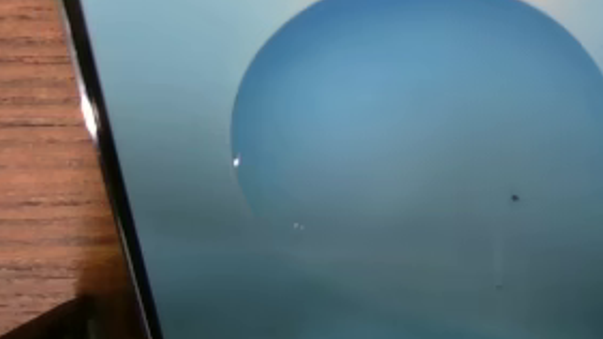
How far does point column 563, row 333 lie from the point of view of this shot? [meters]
0.087
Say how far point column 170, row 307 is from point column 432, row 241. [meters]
0.037
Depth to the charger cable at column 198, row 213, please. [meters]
No charger cable visible
